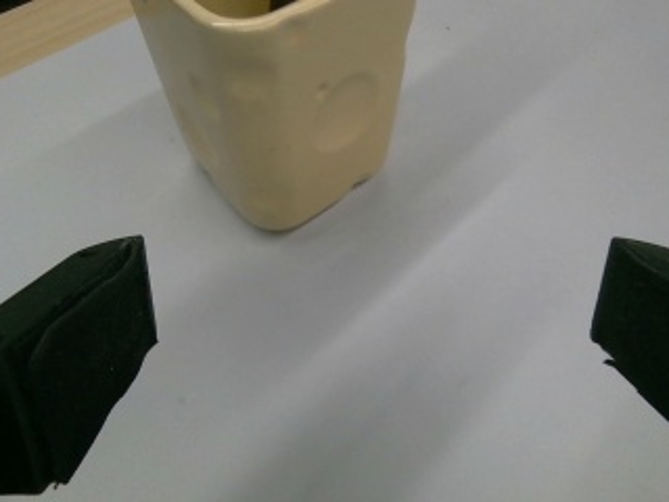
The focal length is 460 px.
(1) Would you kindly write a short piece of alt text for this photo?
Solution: Cream container between dark gripper fingers
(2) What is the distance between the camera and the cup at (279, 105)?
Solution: 144 millimetres
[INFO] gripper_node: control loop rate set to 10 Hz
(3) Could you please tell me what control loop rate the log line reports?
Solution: The log line reports a control loop rate of 10 Hz.
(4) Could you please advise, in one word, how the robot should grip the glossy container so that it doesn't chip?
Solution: Gently
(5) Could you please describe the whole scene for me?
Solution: A shiny, pale yellow container with rounded corners and dimpled sides stands on a plain white surface, with its top partly out of view. Two dark gripper fingers reach in from the left and right edges, and a strip of what looks like light wood shows in the top left corner. Soft shadows fall across the surface.
